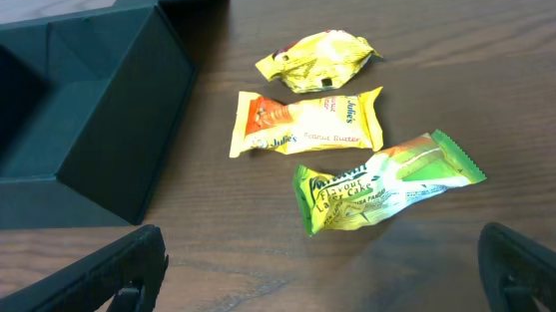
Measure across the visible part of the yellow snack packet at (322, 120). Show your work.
Real span ≈ 11.4 cm
Edge pixels: (234, 124), (376, 119)
Apparent span = √((376 - 234)² + (124 - 119)²) = 142 px
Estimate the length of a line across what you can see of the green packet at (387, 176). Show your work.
Real span ≈ 4.2 cm
Edge pixels: (381, 151), (397, 211)
Apparent span = √((397 - 381)² + (211 - 151)²) = 62 px
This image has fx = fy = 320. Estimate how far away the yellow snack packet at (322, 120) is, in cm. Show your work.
Distance from the camera = focal length × real span / apparent span = 320 × 11.4 / 142 = 25.7 cm
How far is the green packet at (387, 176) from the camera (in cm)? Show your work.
Distance from the camera = focal length × real span / apparent span = 320 × 4.2 / 62 = 21.7 cm
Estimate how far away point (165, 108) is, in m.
0.289
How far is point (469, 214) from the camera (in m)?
0.208
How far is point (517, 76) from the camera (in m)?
0.270
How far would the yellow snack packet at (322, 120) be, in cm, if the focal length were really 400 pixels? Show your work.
Distance from the camera = focal length × real span / apparent span = 400 × 11.4 / 142 = 32.1 cm
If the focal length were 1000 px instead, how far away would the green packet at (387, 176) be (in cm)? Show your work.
Distance from the camera = focal length × real span / apparent span = 1000 × 4.2 / 62 = 67.7 cm
